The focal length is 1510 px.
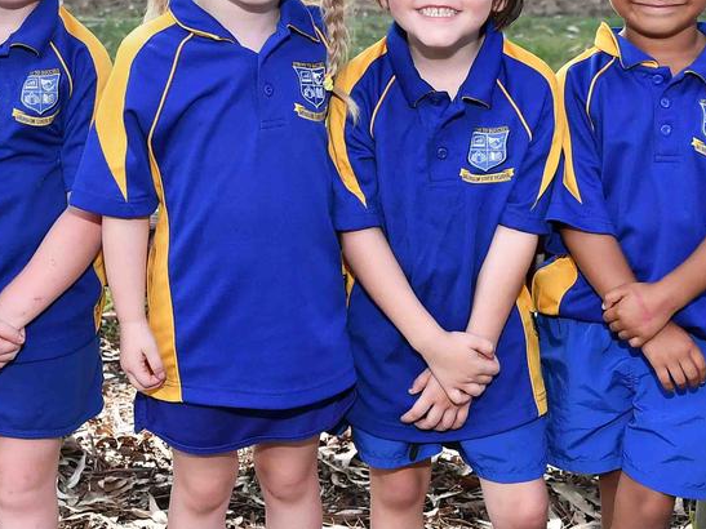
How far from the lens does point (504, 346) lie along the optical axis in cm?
301

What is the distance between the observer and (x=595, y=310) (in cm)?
303

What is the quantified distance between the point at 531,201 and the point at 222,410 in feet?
2.39

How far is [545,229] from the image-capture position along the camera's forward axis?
293 centimetres

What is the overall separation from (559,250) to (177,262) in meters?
0.78

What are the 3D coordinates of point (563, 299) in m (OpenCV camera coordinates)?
(0.43, 0.07, 3.07)

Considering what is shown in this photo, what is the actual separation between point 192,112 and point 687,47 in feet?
3.25

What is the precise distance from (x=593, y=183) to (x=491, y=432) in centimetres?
53

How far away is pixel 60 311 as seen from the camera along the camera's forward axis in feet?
9.97

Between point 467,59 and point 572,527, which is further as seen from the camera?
point 572,527

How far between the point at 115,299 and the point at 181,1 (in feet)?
1.96

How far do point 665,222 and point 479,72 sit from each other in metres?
0.47

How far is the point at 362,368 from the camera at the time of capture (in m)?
3.05

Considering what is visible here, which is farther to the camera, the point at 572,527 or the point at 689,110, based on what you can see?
the point at 572,527

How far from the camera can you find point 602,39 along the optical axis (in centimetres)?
306

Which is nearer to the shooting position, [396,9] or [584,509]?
[396,9]

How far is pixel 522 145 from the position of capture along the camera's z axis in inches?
115

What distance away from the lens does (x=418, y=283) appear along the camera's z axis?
2970 mm

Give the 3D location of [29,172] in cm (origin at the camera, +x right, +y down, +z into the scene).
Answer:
(-64, -18, 298)

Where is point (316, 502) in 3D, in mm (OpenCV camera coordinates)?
(-77, 506, 3220)

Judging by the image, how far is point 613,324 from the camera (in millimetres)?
2950
